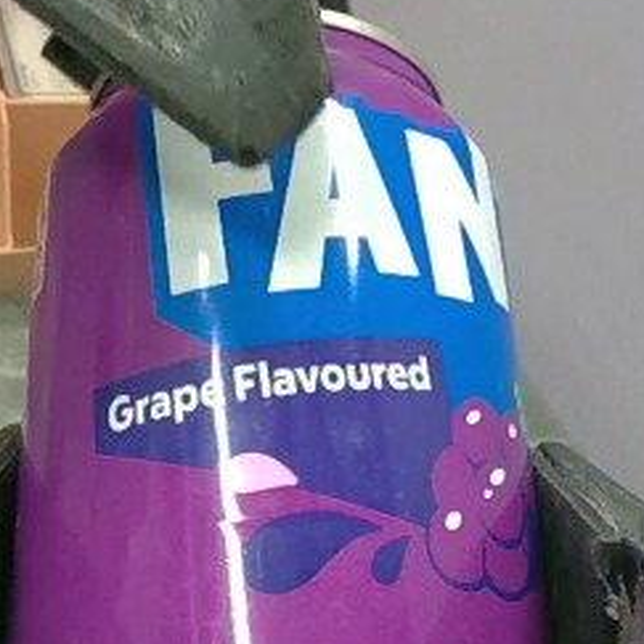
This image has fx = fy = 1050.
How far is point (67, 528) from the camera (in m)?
0.109
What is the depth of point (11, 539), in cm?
12.6
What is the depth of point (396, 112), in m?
0.127
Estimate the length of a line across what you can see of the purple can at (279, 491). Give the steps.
Real size: about 5.7 cm
Edges: (22, 491), (531, 491)
Size in the image = 531 - 22 = 509 px
